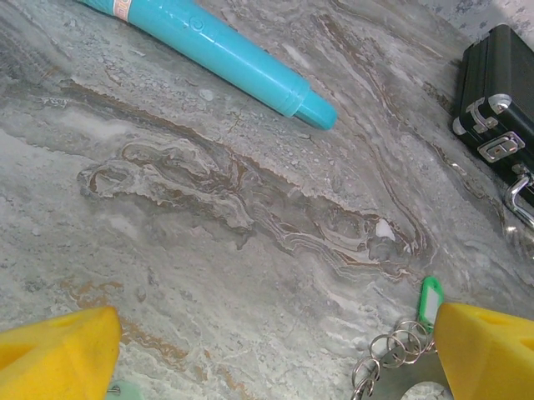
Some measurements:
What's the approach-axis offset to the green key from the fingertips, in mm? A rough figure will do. 139
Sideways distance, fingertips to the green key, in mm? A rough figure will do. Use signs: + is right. +128
